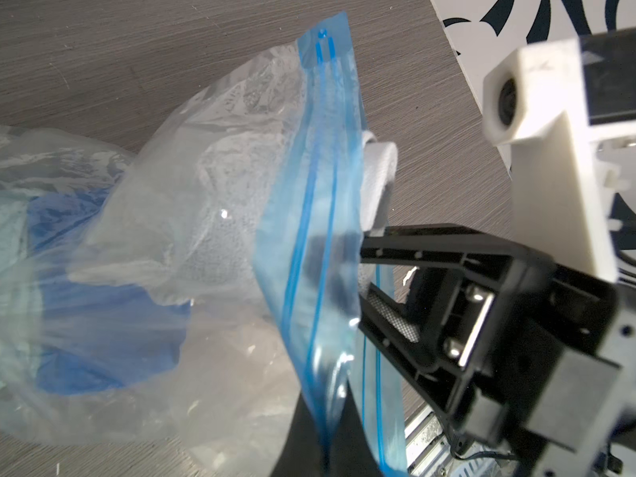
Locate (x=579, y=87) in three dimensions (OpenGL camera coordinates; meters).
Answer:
(0.092, 0.050, -0.091)

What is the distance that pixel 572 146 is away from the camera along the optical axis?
0.307ft

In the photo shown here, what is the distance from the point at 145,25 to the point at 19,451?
41.7cm

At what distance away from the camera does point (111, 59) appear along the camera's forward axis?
0.29m

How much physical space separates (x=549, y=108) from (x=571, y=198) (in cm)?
3.2

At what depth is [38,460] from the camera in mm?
245

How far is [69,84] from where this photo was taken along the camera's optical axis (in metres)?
0.28

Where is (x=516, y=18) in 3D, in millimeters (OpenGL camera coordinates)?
(327, 340, -425)

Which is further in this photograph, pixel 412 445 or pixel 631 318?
pixel 412 445

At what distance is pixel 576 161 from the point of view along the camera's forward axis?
3.68 inches

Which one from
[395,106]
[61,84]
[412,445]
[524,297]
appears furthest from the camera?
[395,106]

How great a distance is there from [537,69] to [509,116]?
0.052 ft

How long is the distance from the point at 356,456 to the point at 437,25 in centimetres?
61.4

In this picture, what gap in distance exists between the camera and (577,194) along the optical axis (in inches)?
3.73

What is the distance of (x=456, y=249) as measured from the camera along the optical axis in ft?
0.33

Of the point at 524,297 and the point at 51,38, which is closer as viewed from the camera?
the point at 524,297

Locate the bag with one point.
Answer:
(163,231)

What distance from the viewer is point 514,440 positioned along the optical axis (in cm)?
8.9
